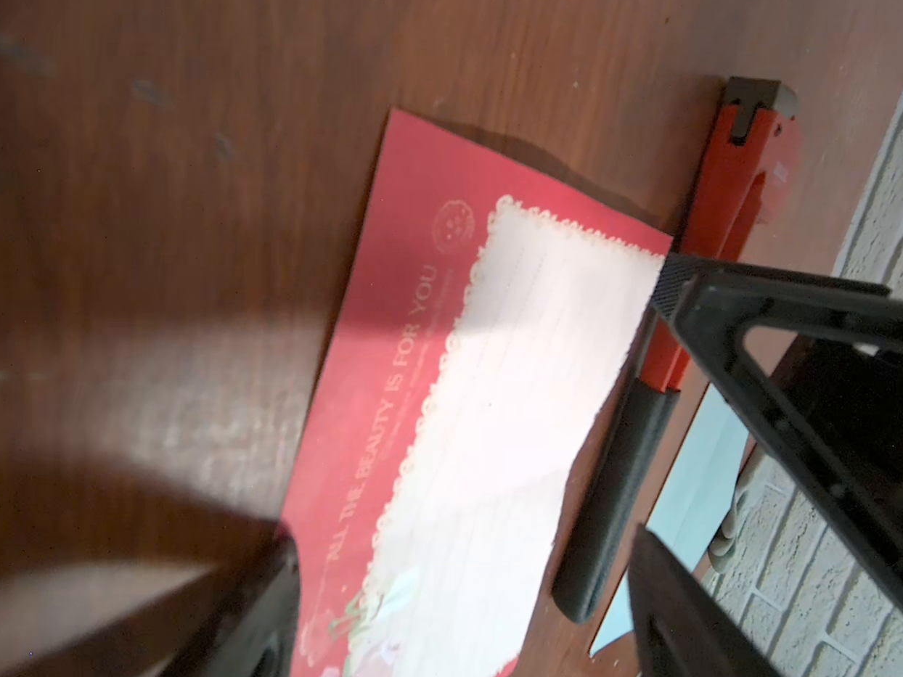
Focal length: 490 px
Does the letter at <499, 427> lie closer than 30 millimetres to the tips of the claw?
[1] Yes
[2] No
2
